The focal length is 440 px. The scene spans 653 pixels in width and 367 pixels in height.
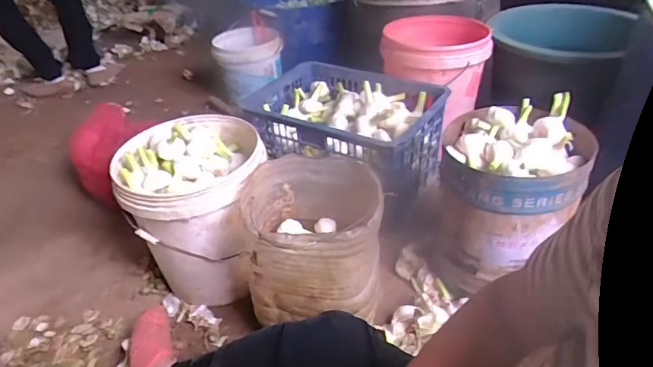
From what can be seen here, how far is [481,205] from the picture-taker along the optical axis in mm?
780

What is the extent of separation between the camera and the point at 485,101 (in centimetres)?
128.6

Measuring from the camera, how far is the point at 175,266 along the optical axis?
36.41 inches

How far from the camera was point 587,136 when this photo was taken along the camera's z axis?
0.82m

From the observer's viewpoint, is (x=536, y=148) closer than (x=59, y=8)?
Yes

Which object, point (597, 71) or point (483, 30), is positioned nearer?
point (597, 71)

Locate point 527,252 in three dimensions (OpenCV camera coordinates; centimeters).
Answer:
(37.2, 12.7, 81.7)

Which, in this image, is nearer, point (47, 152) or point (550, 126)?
point (550, 126)

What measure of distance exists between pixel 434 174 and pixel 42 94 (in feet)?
5.89

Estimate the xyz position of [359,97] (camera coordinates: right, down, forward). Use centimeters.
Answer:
(9.5, -24.9, 127.4)

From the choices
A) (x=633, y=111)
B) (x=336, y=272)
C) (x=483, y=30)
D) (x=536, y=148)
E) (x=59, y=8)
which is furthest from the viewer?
(x=59, y=8)

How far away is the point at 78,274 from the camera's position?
1.13 metres

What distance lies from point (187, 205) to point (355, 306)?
13.96 inches

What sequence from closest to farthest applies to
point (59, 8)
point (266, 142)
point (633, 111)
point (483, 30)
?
point (633, 111) < point (266, 142) < point (483, 30) < point (59, 8)

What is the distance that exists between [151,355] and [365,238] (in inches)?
17.65

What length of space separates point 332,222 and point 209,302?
0.33 meters

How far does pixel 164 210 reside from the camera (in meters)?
0.80

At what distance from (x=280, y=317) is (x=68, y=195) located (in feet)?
3.20

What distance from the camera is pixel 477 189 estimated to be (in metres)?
0.76

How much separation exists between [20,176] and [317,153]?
1.16m

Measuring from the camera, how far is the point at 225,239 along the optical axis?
87.7 cm

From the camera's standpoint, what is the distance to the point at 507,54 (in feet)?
4.01

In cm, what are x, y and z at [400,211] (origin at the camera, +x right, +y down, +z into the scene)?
(19.1, 7.3, 113.6)
